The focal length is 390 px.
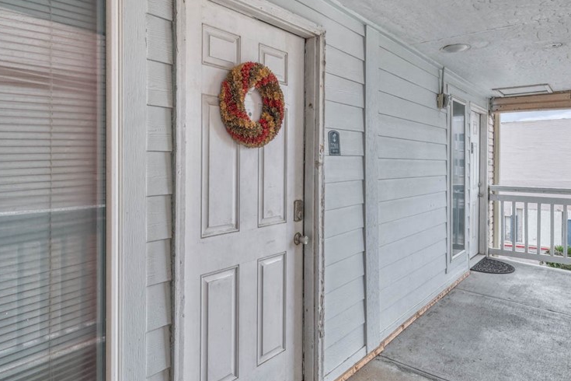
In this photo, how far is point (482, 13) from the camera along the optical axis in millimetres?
2249

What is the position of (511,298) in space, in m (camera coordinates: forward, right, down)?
(3.65, 2.14, 1.01)

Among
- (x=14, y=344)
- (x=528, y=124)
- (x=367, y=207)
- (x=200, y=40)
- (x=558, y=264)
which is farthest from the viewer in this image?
(x=528, y=124)

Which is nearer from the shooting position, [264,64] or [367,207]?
[264,64]

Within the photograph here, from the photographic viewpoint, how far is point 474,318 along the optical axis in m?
3.25

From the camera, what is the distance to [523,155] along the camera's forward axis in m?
15.2

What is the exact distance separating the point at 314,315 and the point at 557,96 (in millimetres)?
4528

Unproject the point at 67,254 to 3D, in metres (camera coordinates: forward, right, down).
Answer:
(1.22, -0.66, 0.19)

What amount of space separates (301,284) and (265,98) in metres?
1.05

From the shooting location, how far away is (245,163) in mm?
1834

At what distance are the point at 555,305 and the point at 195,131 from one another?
11.8 ft

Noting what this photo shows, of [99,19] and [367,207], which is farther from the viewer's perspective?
[367,207]

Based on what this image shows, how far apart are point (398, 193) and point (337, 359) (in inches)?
49.2

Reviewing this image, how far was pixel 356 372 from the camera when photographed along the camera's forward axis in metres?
2.50

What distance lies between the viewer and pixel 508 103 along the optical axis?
509 cm

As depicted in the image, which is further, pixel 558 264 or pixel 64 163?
pixel 558 264

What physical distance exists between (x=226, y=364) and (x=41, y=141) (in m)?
1.25

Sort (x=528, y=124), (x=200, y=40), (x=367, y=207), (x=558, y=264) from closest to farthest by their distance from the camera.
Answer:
(x=200, y=40)
(x=367, y=207)
(x=558, y=264)
(x=528, y=124)

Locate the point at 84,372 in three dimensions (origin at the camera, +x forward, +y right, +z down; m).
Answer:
(1.28, -0.63, 0.56)

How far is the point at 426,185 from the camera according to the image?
340 centimetres

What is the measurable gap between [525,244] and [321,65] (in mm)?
4329

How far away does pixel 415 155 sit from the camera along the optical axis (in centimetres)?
316

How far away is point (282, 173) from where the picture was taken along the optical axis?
2.03 meters
